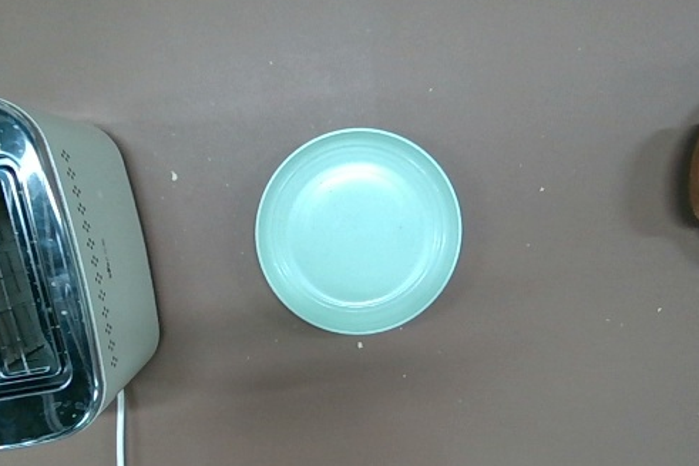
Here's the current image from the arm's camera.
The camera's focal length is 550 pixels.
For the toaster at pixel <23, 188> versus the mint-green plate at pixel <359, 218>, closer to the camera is the toaster.
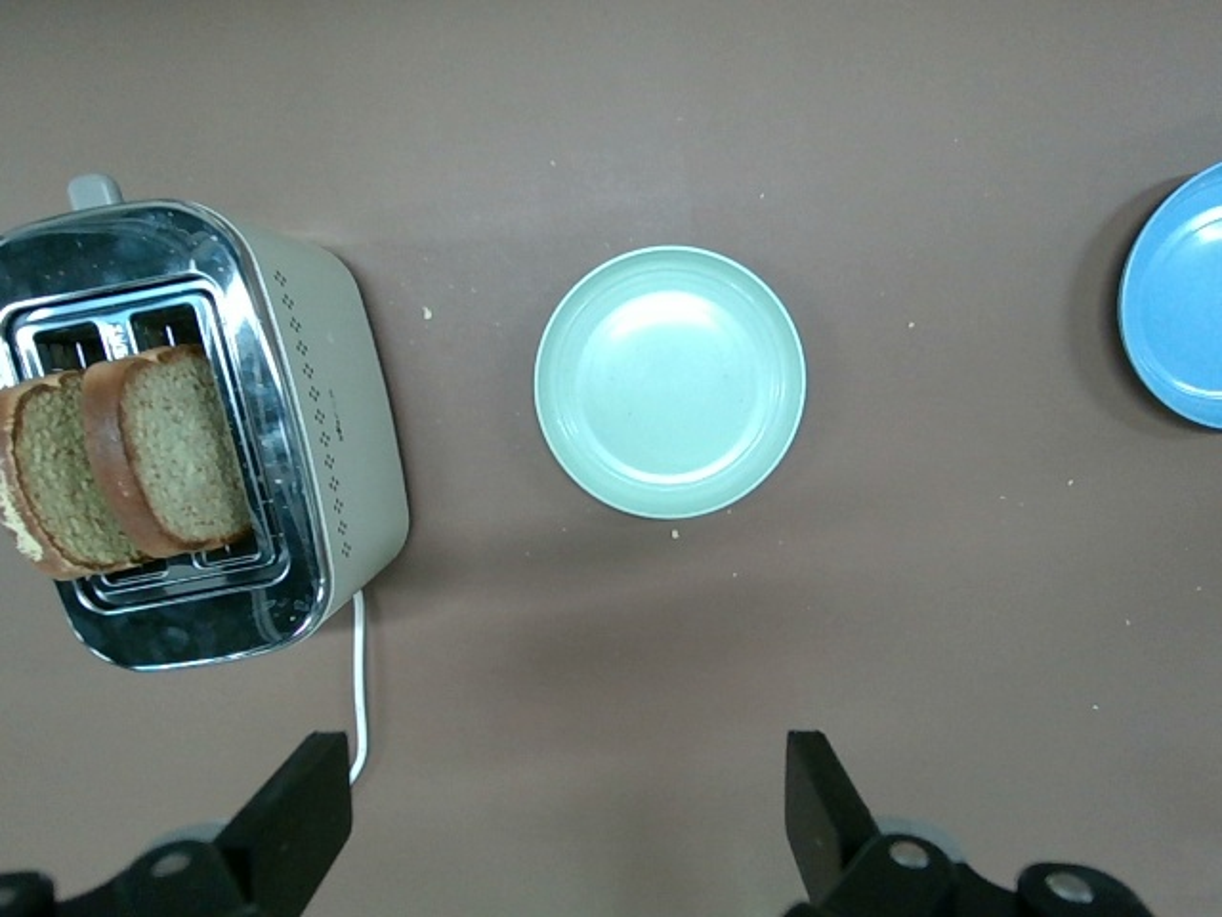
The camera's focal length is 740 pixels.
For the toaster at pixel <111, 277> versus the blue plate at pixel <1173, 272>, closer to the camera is the toaster.
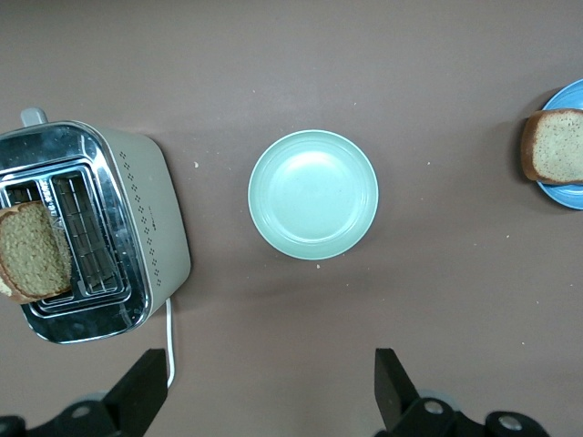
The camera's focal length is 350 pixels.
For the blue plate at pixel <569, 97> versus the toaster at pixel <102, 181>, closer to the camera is the toaster.
